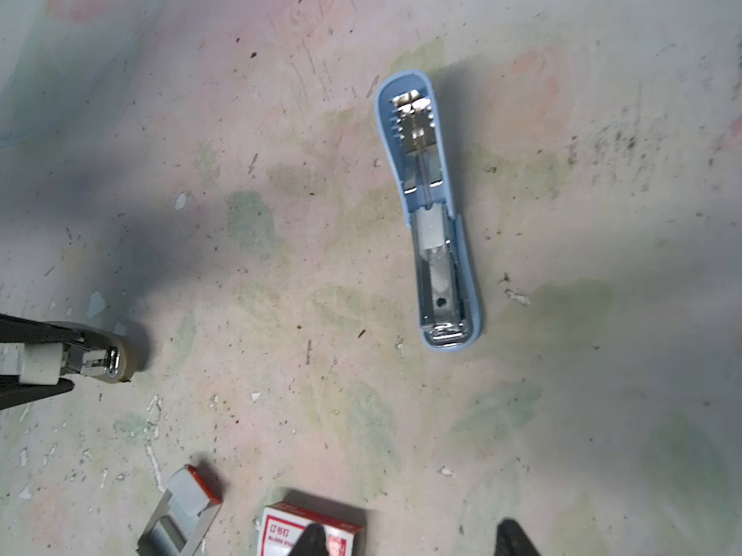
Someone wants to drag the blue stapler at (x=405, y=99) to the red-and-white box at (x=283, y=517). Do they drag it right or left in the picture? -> left
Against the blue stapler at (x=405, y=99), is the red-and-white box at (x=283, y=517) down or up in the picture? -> down
